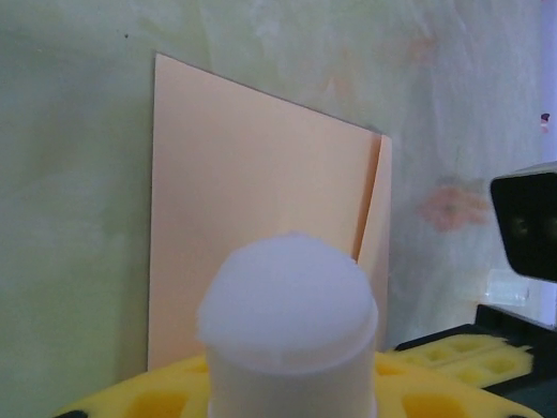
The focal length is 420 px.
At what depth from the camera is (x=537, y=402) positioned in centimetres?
11.5

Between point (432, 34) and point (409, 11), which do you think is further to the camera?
point (432, 34)

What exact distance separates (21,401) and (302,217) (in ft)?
0.27

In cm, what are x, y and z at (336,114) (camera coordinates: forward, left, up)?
(14.3, -2.0, 3.2)

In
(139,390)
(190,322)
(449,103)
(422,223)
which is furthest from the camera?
(449,103)

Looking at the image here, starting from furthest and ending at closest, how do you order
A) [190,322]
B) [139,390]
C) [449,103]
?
[449,103] → [190,322] → [139,390]

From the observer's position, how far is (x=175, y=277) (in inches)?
3.59

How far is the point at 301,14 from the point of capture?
12.7 centimetres

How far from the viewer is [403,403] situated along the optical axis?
0.227 feet

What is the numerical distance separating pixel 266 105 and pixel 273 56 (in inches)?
0.58

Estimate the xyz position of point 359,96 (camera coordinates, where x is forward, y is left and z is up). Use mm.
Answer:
(155, -30, 41)

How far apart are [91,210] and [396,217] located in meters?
0.14

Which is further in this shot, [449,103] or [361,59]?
[449,103]

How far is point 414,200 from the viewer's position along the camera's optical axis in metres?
0.20

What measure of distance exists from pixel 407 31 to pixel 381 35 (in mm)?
29

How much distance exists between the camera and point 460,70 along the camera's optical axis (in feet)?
0.84

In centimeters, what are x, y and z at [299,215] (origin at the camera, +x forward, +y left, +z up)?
(12.6, -0.6, -0.2)

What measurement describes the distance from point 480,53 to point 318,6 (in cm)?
20.8

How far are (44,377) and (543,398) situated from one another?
12.5 cm

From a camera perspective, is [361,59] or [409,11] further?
[409,11]

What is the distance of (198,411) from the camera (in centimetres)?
6.6

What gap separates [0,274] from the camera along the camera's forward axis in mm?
66

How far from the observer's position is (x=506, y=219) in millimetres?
167
